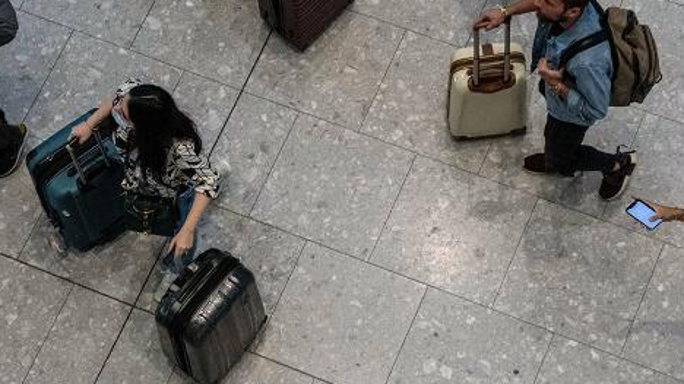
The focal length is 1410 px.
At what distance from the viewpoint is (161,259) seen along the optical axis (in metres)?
7.18

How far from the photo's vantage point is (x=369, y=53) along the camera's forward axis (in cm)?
775

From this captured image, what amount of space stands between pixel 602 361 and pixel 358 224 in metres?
1.40

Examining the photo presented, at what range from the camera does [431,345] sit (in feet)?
23.0

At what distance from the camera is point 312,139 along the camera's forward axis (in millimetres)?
7511

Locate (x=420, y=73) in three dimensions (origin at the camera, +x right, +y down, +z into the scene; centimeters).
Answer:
(42, -64, 769)

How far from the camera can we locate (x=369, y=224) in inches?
287

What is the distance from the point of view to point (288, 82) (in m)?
7.66

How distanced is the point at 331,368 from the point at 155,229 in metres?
1.10

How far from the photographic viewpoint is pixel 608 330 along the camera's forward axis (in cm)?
704

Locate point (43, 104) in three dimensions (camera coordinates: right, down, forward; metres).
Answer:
(-1.64, -0.48, 7.67)

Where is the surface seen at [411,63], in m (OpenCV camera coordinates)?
(0.38, -0.70, 7.72)

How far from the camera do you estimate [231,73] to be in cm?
770

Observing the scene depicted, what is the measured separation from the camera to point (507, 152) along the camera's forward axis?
24.5ft

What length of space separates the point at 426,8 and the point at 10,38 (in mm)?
2394

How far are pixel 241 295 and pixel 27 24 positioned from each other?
7.65 ft

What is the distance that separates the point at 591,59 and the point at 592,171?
1.19 metres

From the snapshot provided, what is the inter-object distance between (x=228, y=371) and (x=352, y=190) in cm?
118
